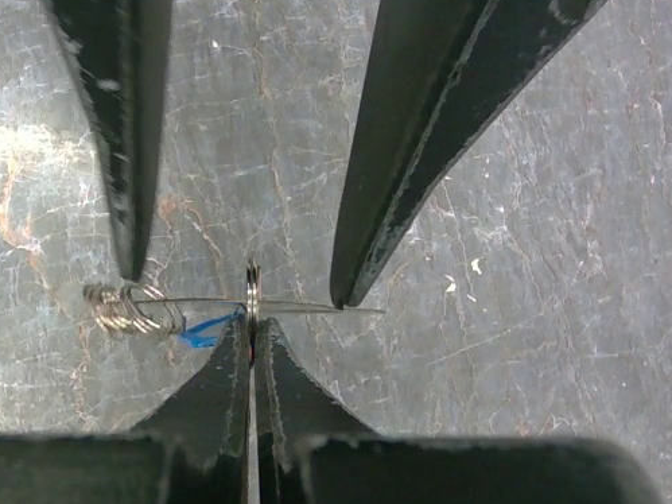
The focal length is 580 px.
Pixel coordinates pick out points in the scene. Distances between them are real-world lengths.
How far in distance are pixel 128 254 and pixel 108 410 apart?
0.23 meters

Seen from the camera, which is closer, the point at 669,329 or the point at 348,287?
the point at 348,287

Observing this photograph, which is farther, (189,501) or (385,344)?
(385,344)

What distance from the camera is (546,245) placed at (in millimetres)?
443

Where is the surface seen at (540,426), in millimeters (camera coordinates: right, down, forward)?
(142, 123, 429)

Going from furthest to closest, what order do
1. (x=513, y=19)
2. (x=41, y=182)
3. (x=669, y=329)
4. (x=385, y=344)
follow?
(x=669, y=329)
(x=385, y=344)
(x=41, y=182)
(x=513, y=19)

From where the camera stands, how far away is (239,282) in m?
0.35

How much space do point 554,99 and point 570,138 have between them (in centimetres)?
3.1

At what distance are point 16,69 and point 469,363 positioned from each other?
1.106ft

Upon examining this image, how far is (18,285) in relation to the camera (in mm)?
298

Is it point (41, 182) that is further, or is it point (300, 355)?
point (300, 355)

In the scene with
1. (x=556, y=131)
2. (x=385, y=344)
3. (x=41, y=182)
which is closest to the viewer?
(x=41, y=182)

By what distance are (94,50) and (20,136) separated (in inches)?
10.34

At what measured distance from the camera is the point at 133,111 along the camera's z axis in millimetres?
93

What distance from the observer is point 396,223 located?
0.381 ft

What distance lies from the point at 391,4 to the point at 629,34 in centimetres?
44.2

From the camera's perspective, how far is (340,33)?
389mm

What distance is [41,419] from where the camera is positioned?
297mm

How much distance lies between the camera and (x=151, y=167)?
109mm

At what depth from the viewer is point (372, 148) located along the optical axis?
123 mm

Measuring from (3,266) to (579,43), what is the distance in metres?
0.43

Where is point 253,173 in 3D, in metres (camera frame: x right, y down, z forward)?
(-0.052, -0.048, 0.357)

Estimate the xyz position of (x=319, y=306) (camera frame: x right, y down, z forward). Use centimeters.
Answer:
(-1.1, 3.4, 36.6)
